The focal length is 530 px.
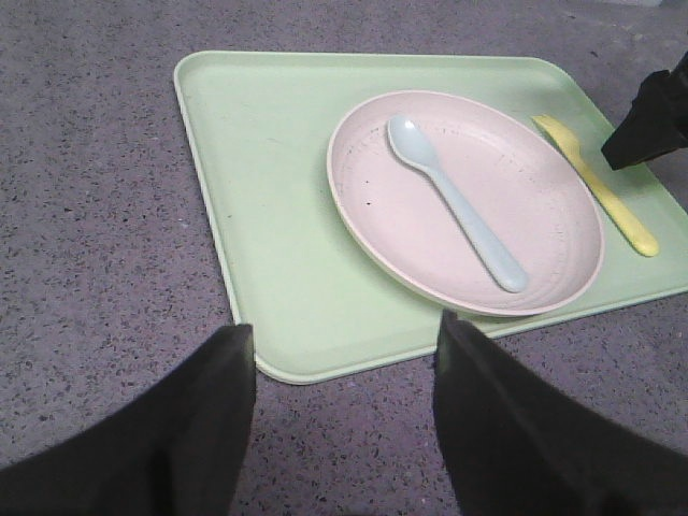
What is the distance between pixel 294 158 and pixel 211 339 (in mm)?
275

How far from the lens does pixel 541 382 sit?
0.289 ft

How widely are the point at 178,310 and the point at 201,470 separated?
210mm

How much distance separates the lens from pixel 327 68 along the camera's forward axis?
1.459 ft

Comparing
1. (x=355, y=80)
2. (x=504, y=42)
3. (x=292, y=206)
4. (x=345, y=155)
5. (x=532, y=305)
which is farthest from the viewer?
(x=504, y=42)

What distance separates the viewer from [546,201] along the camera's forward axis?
40.0 cm

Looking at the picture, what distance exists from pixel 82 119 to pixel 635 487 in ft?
1.201

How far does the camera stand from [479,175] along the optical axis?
15.98 inches

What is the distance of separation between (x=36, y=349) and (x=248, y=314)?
10.2 centimetres

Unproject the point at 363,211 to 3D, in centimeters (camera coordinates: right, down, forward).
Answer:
(1.3, -1.5, 35.4)

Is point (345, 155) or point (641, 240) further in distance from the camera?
point (641, 240)

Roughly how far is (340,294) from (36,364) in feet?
0.518

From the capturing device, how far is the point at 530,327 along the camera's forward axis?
0.320m

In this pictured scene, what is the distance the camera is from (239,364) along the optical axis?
0.103m

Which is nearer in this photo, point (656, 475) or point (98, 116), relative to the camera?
point (656, 475)

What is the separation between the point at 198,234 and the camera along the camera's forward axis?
316 mm

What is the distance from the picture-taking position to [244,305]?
0.957 ft

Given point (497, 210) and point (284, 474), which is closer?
point (284, 474)

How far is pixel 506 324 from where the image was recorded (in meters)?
0.326

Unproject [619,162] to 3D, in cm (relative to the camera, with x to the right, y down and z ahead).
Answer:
(20.2, -5.2, 39.1)

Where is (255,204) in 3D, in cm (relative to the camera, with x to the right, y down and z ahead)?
(-5.8, -1.9, 33.9)

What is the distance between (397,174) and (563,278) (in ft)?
0.438

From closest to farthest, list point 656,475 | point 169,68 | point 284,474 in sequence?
1. point 656,475
2. point 284,474
3. point 169,68
